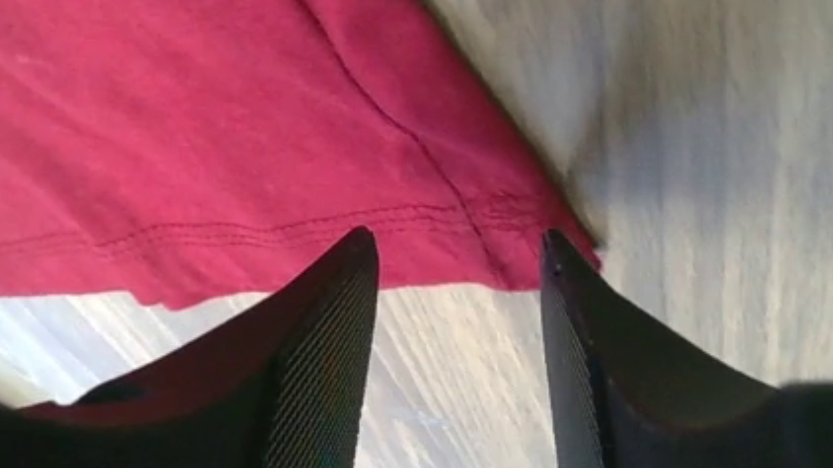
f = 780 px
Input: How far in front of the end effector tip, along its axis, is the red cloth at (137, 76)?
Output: 38 mm
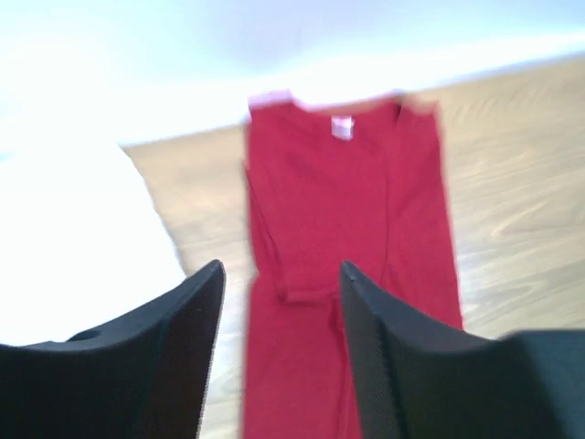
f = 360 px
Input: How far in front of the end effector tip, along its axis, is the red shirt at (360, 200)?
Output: 235 mm
